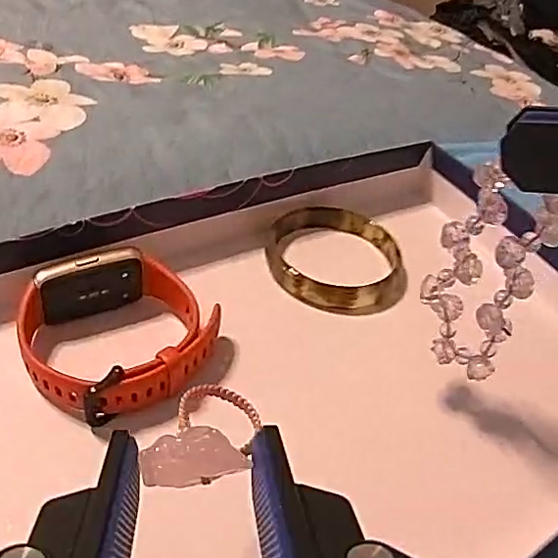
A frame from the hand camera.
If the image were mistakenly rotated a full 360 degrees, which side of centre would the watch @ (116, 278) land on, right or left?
left
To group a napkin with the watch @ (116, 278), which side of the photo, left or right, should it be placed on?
left
